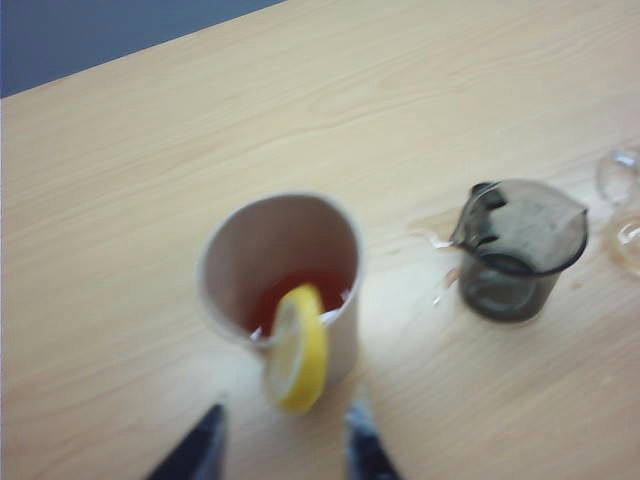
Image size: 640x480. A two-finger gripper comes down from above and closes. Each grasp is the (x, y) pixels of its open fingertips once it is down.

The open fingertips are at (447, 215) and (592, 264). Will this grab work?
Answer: Yes

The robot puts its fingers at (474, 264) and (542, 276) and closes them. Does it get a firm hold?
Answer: No

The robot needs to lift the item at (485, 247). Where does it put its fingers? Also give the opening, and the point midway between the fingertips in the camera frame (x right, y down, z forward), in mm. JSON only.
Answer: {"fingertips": [[439, 234], [591, 279]], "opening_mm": 81, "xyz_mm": [101, 8, 252]}

